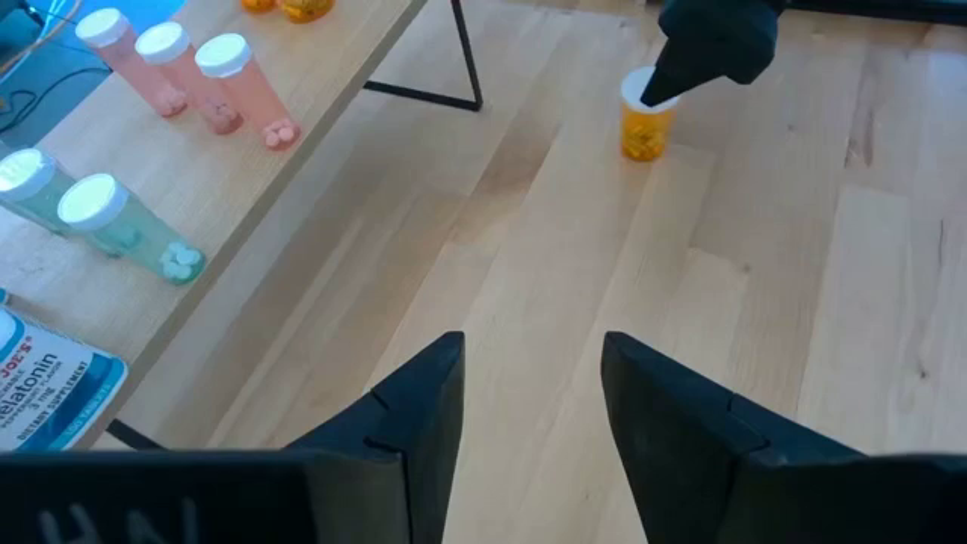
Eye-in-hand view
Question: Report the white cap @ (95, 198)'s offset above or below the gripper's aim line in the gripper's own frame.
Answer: 1.6 centimeters up

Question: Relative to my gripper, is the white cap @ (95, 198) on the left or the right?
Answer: Left

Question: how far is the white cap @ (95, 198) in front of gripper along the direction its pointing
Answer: Roughly 10.9 centimeters

